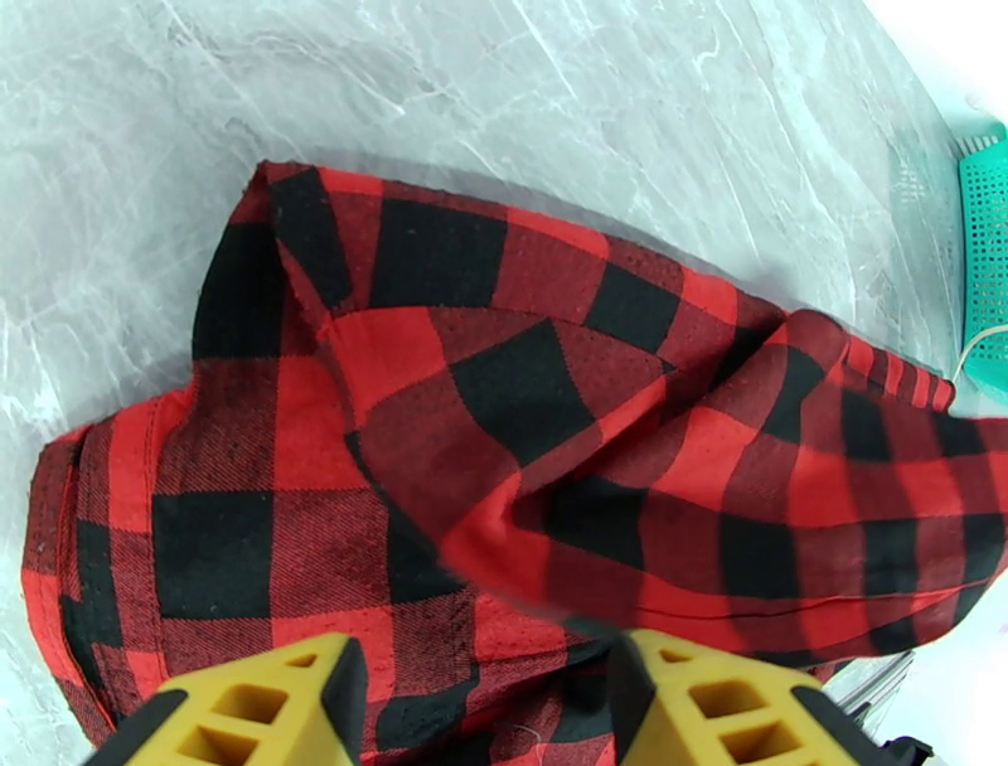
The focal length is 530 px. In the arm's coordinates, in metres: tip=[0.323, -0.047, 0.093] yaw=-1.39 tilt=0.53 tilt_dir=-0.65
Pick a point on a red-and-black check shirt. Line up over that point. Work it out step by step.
Red-and-black check shirt: at (474, 437)
Where the gripper would land: (399, 522)
Error right in the picture ≈ 0.022 m
Error up in the picture ≈ 0.026 m
Picture right, in the arm's axes = (cos(yaw), sin(yaw)) = (cos(-1.39), sin(-1.39)) = (0.180, -0.984)
Picture up, in the arm's axes = (-sin(yaw), cos(yaw)) = (0.984, 0.180)
Move = error right × picture right + error up × picture up = 0.022 × (0.180, -0.984) + 0.026 × (0.984, 0.180) = (0.030, -0.017) m
Goal = tip + move = (0.323, -0.047) + (0.030, -0.017) = (0.353, -0.064) m
Distance to move = √(0.030² + (-0.017)²) = 0.034 m
Lined up already (within 0.02 m)? 0.034 ≥ 0.02, so no
